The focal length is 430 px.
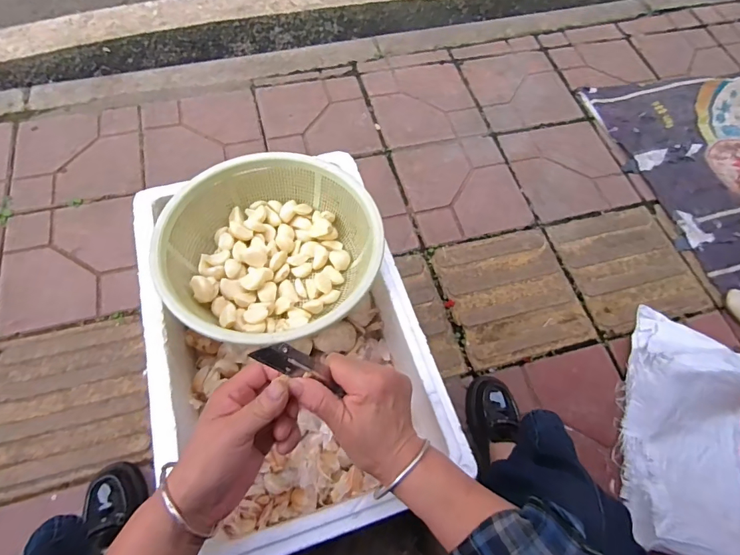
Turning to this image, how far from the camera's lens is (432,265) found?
101.0 cm

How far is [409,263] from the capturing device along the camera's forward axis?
1.007m

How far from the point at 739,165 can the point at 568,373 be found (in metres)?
0.840

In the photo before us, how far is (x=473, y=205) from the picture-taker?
108.9 cm

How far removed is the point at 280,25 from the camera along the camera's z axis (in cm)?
139.6

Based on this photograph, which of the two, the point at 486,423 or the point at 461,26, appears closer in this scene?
the point at 486,423

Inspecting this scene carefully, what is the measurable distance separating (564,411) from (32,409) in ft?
3.425

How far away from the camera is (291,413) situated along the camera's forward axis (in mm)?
359

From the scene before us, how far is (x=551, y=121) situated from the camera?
1.224m

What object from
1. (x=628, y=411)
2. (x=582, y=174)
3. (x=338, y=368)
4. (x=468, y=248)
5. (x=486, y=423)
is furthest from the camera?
(x=582, y=174)

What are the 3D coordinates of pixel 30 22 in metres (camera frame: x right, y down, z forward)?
(-1.082, -0.816, 1.350)

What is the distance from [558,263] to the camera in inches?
40.55

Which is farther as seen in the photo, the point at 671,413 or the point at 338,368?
the point at 671,413

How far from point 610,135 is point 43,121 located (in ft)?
5.033

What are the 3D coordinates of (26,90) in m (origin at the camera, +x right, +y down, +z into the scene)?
(-0.951, -0.521, 1.181)

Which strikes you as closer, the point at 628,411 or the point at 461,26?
the point at 628,411

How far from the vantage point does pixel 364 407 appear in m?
0.348

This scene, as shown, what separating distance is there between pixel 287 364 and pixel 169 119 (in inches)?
41.33

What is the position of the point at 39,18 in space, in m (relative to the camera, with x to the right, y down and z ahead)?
(-1.077, -0.847, 1.380)

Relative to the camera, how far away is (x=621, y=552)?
36.5 cm

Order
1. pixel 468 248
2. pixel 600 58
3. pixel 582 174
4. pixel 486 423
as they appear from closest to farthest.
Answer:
pixel 486 423
pixel 468 248
pixel 582 174
pixel 600 58

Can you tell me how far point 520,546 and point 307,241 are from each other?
409 millimetres

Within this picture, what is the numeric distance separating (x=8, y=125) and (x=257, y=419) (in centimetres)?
125.0
